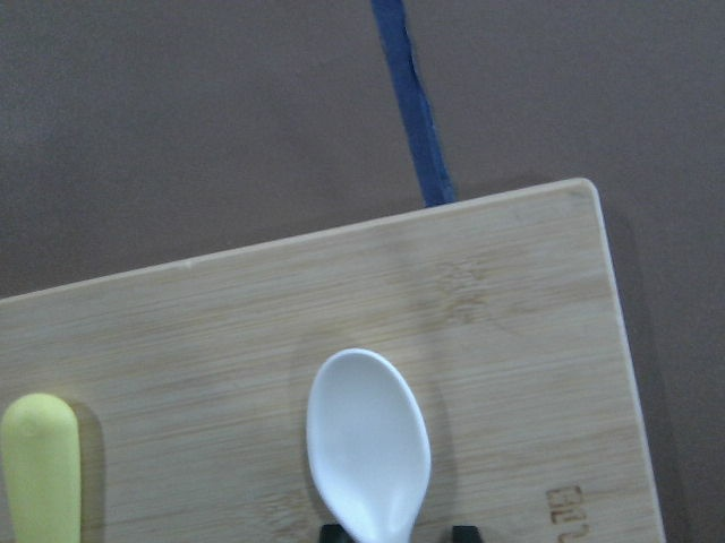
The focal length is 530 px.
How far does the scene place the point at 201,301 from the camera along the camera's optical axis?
157mm

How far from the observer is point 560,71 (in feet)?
0.543

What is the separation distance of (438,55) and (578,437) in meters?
0.124

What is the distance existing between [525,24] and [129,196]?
0.139 m

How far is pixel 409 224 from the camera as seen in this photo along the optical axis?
0.503 feet

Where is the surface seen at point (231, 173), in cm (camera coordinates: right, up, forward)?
(-4.3, 3.3, 17.2)

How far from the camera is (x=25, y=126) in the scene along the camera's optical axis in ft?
0.577

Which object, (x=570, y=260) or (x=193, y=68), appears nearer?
(x=570, y=260)

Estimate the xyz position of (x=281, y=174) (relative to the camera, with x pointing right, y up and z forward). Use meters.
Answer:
(-0.026, 0.032, 0.171)

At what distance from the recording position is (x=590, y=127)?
0.543 feet

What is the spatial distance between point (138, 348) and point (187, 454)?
0.114ft

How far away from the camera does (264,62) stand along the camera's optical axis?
0.171 meters

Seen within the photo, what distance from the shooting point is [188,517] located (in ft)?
0.517

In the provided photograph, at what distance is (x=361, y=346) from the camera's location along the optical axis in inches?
6.07

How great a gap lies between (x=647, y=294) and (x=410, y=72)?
0.337ft

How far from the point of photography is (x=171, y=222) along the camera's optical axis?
0.570 feet

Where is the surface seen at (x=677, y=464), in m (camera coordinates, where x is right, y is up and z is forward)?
(0.100, -0.060, 0.166)

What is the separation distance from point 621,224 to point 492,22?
76mm

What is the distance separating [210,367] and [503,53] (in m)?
0.133
